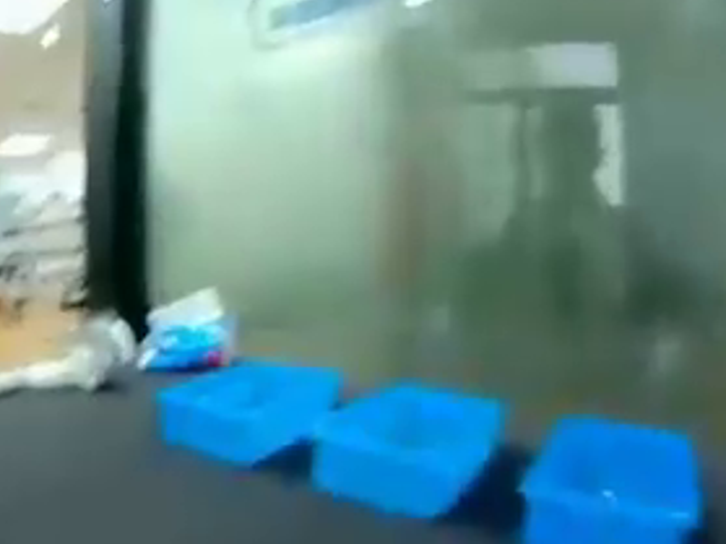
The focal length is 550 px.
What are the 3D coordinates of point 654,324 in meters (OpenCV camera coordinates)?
(0.323, 0.044, 0.546)

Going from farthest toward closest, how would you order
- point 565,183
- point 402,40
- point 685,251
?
point 402,40 → point 565,183 → point 685,251

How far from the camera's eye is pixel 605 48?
54.8 centimetres

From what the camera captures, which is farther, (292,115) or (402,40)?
(292,115)

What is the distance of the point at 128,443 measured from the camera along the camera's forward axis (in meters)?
0.482

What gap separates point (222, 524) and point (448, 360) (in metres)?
0.393

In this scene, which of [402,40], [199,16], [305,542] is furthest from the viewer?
[199,16]

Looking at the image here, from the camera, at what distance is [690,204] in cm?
51.7

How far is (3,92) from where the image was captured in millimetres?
1376

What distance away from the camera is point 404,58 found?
67.7 centimetres

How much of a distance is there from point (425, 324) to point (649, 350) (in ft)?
0.920

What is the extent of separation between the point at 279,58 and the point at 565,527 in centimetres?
71.0

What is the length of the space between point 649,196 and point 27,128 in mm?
1510

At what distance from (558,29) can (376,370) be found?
0.494 m

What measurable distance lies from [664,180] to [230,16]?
67.9cm

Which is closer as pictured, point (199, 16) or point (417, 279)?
point (417, 279)

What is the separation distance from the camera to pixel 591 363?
585 mm

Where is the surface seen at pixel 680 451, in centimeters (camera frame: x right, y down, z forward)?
(26.9, 13.0, 38.3)

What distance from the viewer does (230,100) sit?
833 mm

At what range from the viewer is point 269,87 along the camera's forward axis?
2.597 feet

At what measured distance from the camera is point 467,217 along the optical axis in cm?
65.5

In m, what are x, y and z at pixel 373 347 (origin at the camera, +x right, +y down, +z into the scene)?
(0.015, 0.100, 0.733)

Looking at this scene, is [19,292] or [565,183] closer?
[565,183]
